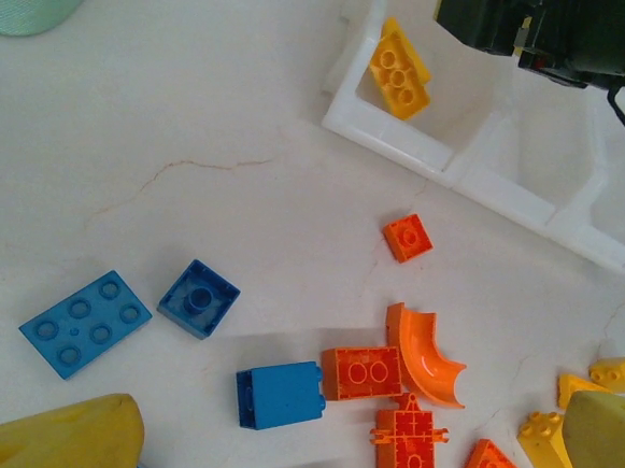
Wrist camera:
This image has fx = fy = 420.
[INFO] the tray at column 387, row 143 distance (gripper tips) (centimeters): 26.7
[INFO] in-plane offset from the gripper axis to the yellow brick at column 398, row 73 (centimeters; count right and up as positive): 4.0, 5.8
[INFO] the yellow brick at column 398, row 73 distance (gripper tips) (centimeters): 31.7
